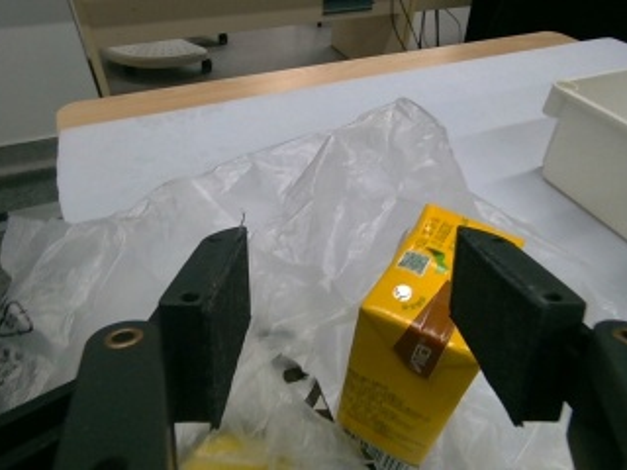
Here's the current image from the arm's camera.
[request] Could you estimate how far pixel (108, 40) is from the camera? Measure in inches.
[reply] 49.8 in
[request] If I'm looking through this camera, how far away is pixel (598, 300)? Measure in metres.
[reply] 0.279 m
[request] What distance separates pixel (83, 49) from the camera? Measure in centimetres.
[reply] 121.4 cm
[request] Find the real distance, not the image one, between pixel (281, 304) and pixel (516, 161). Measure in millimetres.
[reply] 293 mm
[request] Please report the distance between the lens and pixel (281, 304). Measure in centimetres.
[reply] 21.5 cm
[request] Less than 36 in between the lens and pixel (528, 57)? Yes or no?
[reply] yes
